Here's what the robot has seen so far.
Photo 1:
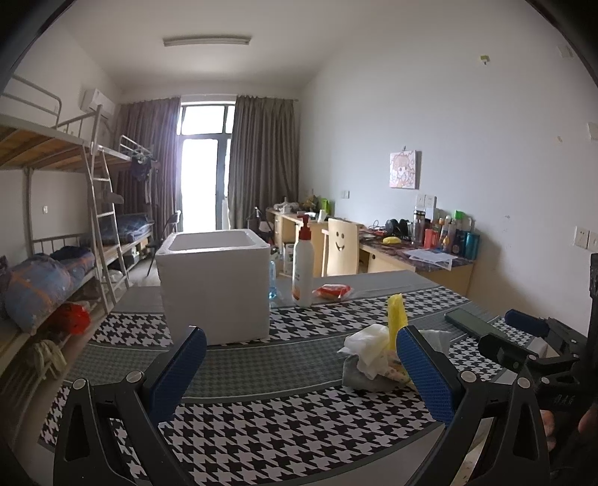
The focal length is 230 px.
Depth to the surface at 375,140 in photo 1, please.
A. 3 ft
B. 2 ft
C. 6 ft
C. 6 ft

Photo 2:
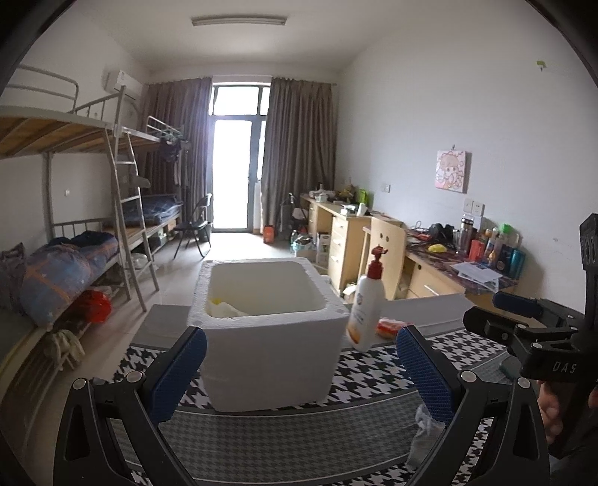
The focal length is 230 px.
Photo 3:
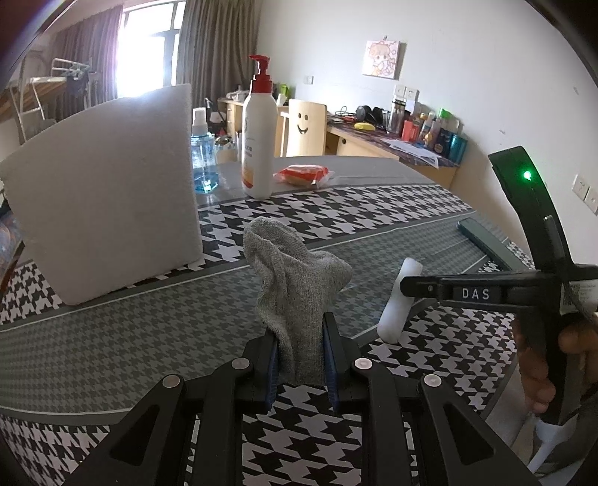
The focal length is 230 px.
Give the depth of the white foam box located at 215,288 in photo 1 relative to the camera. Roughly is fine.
1 ft

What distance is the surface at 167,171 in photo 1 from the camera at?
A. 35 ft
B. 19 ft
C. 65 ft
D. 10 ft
D. 10 ft

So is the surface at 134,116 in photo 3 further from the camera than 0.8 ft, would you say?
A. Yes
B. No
B. No

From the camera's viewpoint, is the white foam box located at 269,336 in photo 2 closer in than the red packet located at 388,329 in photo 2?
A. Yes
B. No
A. Yes

